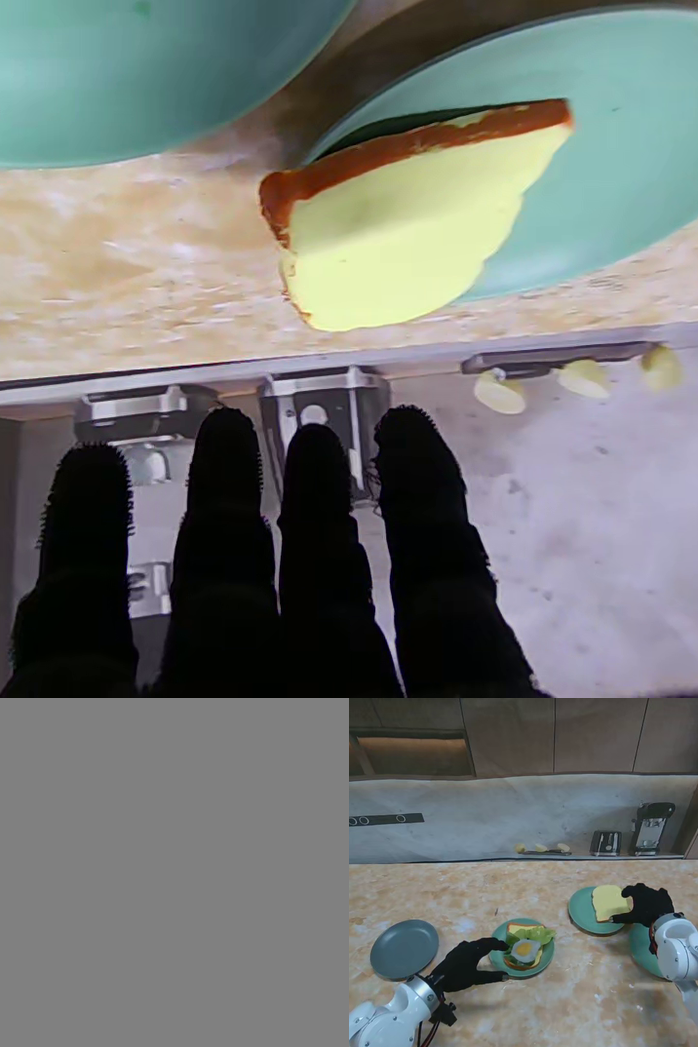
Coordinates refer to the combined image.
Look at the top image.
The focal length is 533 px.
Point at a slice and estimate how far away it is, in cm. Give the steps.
Pixel: (400, 231)
Opposite edges: (279, 263), (530, 186)
Apparent size = sqrt((530 - 279)^2 + (263 - 186)^2) = 263 px
Actual size ≈ 10.2 cm
Depth = focal length * actual size / apparent size = 533 * 10.2 / 263 = 20.7 cm
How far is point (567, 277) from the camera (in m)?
0.28
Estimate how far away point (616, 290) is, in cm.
39.1
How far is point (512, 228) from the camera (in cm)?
25.0
